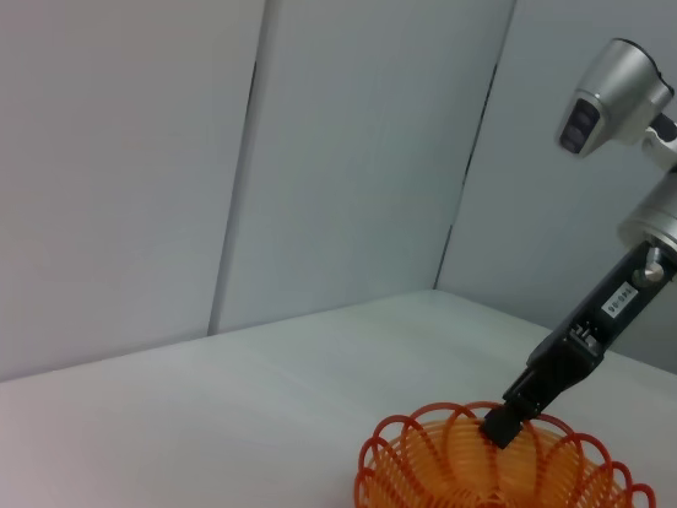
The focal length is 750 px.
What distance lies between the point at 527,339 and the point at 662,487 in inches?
11.96

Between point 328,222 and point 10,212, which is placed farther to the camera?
point 328,222

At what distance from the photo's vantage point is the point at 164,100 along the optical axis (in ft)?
1.593

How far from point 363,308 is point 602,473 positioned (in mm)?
400

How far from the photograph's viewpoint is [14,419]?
0.421 metres

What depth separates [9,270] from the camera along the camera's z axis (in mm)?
435

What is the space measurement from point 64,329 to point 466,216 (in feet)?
1.862

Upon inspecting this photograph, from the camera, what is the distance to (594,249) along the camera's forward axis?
2.840 ft

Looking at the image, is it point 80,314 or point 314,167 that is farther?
point 314,167

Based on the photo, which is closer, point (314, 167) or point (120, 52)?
point (120, 52)

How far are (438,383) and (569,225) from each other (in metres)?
0.344

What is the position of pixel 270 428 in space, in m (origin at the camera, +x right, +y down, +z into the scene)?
(-0.043, 0.112, 0.477)

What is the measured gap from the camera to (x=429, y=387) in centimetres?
60.9

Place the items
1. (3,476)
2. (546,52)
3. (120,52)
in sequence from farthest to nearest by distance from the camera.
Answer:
(546,52) > (120,52) > (3,476)

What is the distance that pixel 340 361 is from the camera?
619 millimetres

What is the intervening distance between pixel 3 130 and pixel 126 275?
136 millimetres

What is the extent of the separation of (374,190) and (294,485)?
0.385m

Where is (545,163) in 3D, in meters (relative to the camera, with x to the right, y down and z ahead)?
(0.242, -0.106, 0.877)

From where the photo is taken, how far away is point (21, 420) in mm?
423

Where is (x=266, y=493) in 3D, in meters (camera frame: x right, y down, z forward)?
(-0.039, 0.129, 0.403)

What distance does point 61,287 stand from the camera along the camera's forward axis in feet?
1.539

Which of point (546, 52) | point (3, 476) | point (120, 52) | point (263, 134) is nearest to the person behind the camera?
point (3, 476)

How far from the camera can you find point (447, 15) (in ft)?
2.451
